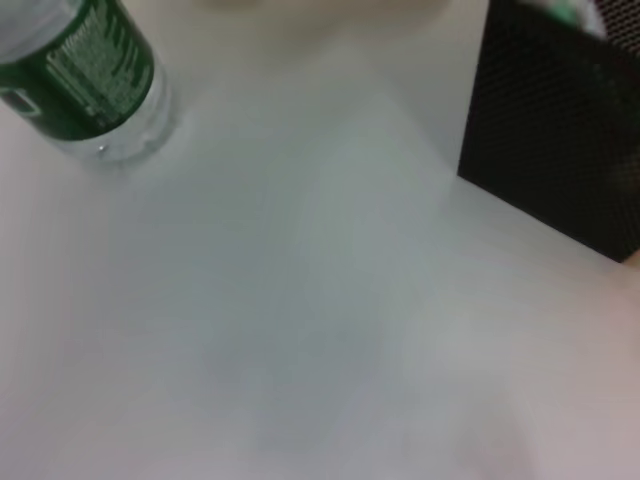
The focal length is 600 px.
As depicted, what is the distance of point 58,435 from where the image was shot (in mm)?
230

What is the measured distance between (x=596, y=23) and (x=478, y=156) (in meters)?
0.080

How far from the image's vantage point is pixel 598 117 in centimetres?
16.1

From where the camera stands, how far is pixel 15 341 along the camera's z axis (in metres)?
0.245

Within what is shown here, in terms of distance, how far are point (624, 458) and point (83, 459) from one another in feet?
0.625

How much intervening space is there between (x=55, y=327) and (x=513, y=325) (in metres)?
0.178

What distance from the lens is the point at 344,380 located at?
22.2 cm

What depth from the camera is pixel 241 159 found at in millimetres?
257

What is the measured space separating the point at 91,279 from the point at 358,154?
0.395ft

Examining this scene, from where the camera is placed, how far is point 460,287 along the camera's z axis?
8.95 inches

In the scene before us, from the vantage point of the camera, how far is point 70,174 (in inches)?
10.43

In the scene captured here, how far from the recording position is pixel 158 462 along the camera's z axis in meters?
0.222

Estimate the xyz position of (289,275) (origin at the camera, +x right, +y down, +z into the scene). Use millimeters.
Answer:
(-15, 13, 238)

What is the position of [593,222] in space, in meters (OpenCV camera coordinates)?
(0.091, -0.007, 0.209)

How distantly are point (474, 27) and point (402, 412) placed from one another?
0.534ft

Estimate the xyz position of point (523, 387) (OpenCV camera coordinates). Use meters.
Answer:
(0.069, 0.051, 0.214)

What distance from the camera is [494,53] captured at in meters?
0.163

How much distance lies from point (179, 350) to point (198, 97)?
111 mm
